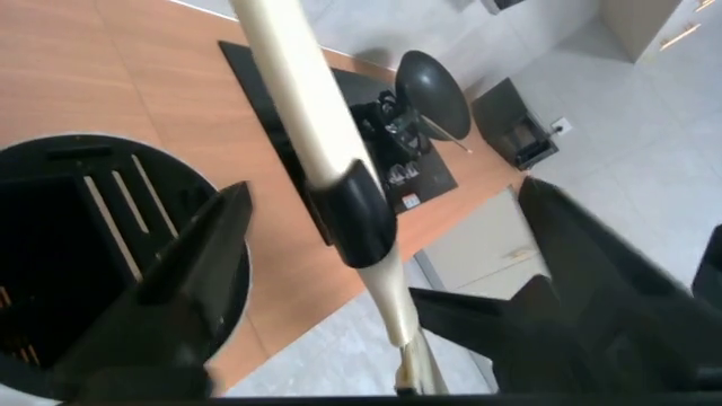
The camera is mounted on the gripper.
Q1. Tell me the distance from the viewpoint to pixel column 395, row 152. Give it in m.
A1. 0.870m

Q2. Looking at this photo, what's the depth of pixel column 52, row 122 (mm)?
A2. 357mm

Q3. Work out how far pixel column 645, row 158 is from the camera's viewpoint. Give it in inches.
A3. 66.0in

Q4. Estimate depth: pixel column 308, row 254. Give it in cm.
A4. 57.3cm

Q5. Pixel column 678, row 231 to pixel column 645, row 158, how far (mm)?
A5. 366mm

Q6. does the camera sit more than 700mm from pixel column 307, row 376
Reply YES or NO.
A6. YES

